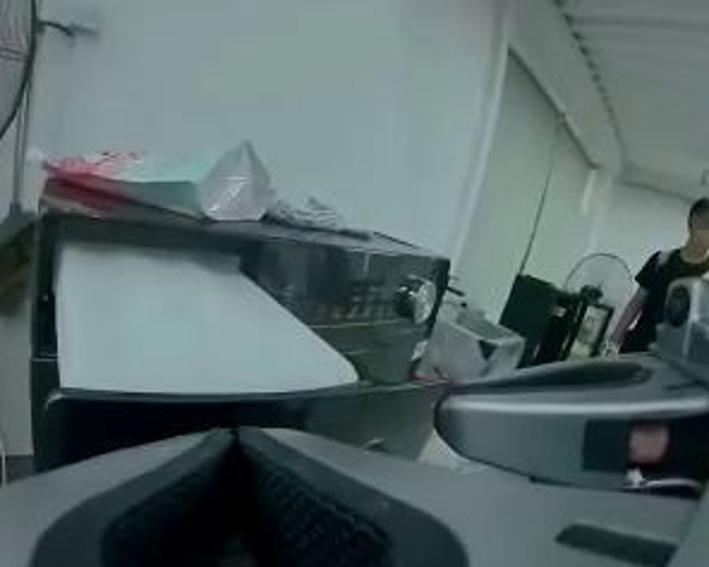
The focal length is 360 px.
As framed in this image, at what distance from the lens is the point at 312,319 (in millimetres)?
406

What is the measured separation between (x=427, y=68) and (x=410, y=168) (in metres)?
0.451

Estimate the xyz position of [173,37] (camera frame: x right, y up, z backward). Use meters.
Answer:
(-0.433, 0.667, -0.752)

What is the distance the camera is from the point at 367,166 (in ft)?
4.681

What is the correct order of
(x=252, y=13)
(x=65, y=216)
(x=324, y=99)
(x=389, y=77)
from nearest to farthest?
(x=65, y=216)
(x=252, y=13)
(x=324, y=99)
(x=389, y=77)

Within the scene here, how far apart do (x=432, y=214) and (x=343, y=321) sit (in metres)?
1.533

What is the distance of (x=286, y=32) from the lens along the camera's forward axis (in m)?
0.981

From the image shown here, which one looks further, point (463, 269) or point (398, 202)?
point (463, 269)

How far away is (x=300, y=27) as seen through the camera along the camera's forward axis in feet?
3.316

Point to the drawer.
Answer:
(171, 324)

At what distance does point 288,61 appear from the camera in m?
1.023

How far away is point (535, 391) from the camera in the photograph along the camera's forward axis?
14.4cm

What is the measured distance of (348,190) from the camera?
139.2 centimetres

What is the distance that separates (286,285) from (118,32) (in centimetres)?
84.9

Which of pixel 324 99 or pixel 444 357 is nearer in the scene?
pixel 324 99

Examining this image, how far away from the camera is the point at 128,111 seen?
73.9 cm

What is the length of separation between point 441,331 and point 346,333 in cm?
130.9

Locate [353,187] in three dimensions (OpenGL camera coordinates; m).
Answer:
(0.005, 0.369, -1.408)
